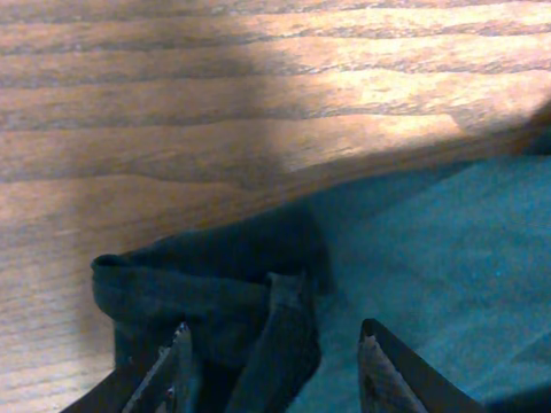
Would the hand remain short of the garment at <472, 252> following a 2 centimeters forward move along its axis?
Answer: yes
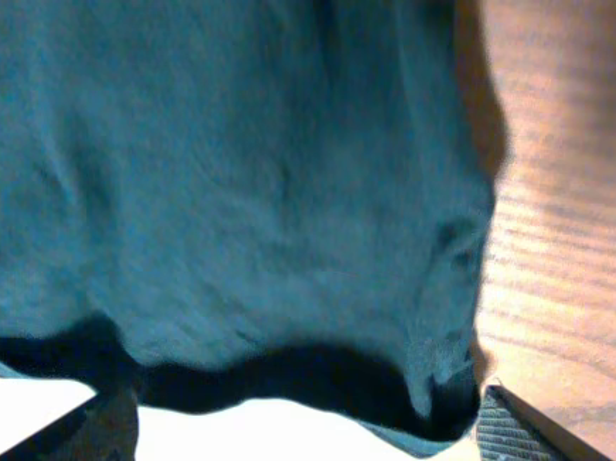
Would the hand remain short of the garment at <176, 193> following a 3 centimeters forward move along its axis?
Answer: yes
